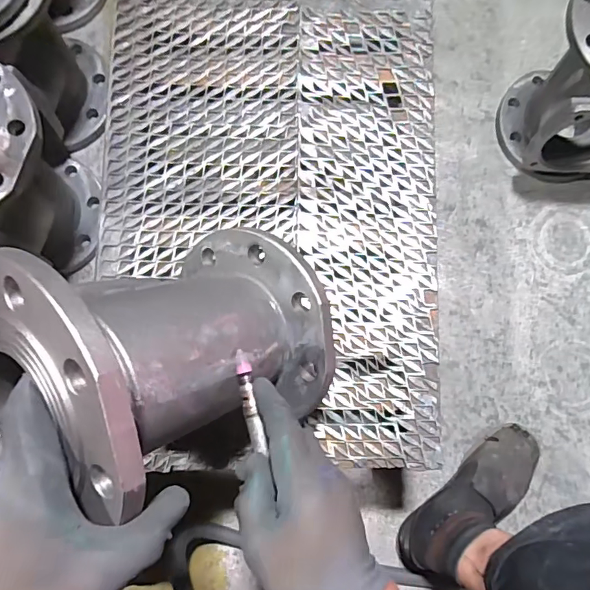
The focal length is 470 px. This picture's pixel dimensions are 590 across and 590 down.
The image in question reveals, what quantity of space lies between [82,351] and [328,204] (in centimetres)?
38.6

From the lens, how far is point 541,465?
69.2cm

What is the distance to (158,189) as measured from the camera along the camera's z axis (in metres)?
0.580

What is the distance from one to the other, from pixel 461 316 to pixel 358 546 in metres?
0.518

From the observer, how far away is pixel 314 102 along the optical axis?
1.980 ft

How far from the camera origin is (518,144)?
2.580ft

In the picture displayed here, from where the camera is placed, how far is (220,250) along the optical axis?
452 millimetres

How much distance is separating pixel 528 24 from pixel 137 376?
915 mm

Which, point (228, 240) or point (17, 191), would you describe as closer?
point (228, 240)

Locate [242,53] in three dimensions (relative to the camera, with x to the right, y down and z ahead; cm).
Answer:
(-6.0, -28.7, 61.9)

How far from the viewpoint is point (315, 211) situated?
56.6 cm

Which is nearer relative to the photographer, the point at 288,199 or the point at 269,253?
the point at 269,253

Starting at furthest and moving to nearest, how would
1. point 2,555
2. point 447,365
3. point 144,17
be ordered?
1. point 447,365
2. point 144,17
3. point 2,555

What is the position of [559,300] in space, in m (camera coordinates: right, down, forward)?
(0.440, 0.012, 0.751)

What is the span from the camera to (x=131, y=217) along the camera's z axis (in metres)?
0.568

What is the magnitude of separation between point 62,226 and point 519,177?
72.2 cm

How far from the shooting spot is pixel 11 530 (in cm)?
23.0

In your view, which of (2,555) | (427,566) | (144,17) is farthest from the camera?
(144,17)

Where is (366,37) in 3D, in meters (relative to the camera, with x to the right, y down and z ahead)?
(0.092, -0.310, 0.620)

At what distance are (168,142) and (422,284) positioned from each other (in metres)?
0.345

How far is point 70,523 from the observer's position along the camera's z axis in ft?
0.793

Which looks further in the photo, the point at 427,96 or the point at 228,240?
the point at 427,96

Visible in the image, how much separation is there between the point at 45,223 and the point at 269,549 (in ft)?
1.839
